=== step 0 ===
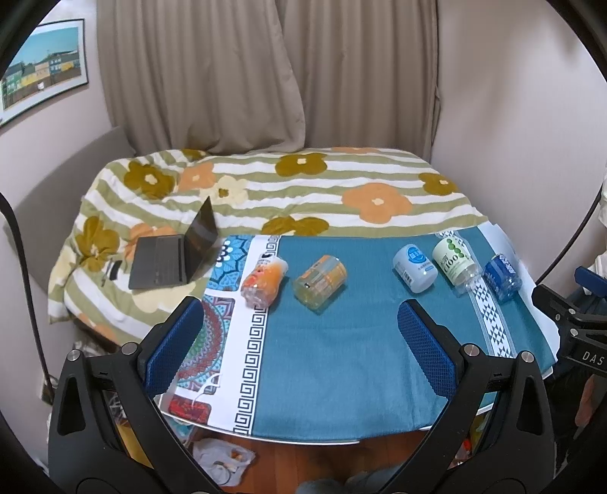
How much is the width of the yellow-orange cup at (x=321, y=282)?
59 millimeters
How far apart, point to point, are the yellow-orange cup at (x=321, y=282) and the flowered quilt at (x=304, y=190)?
684 millimeters
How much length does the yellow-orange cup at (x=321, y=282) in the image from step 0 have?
94 millimeters
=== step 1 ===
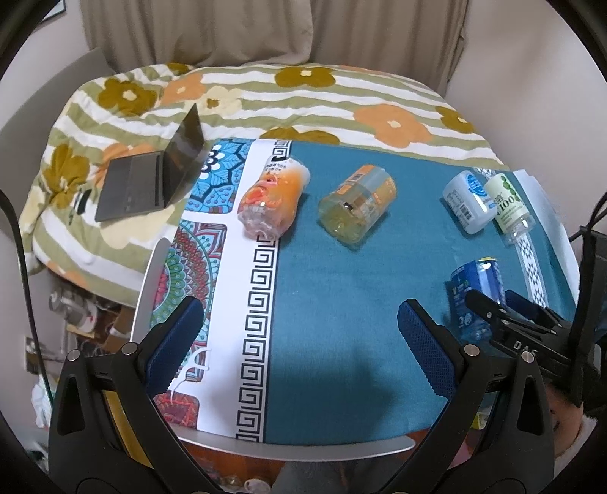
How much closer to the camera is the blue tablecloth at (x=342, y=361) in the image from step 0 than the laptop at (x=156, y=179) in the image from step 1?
260 millimeters
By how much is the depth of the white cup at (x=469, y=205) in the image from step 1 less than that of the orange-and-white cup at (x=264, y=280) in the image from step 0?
112 millimeters
